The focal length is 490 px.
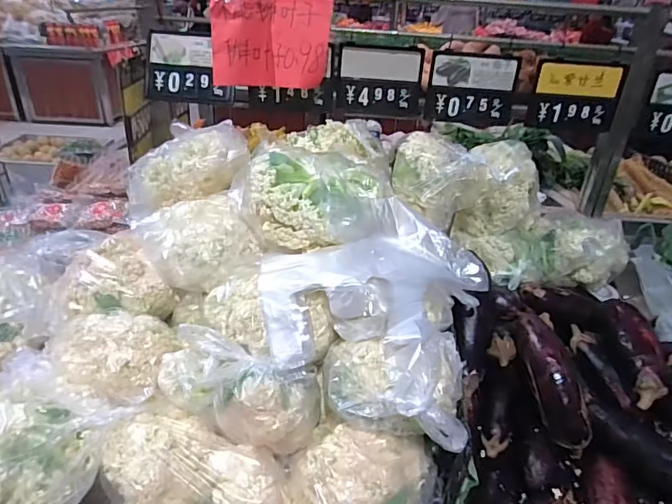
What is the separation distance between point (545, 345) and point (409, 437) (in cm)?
25.9

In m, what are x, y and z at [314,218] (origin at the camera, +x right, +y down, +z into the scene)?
(-0.033, -0.053, 0.785)

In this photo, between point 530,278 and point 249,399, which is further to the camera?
point 530,278

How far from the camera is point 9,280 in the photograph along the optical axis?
0.89 m

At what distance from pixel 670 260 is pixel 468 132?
0.74 meters

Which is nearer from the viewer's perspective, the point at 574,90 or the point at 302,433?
the point at 302,433

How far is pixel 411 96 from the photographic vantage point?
126.8 centimetres

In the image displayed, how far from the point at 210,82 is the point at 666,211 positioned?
1358 mm

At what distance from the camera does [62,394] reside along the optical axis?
67.1 centimetres

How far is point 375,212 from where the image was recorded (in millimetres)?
801

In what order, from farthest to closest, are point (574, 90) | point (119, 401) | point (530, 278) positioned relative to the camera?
point (574, 90)
point (530, 278)
point (119, 401)

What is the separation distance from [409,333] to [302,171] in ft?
1.09

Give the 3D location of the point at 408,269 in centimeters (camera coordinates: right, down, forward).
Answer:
(11.3, 2.7, 76.1)

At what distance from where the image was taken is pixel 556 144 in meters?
1.56

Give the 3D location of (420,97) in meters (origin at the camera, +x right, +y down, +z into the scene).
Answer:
(0.215, -0.392, 1.261)

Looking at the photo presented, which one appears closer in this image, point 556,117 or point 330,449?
point 330,449

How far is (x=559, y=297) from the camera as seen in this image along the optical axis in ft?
2.91

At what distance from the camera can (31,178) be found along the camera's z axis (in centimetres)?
174.9

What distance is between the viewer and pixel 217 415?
2.319 ft

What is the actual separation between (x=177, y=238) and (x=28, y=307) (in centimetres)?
27.6

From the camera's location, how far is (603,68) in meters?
1.19

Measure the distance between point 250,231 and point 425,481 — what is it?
477mm

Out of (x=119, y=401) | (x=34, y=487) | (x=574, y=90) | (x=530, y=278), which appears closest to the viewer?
(x=34, y=487)
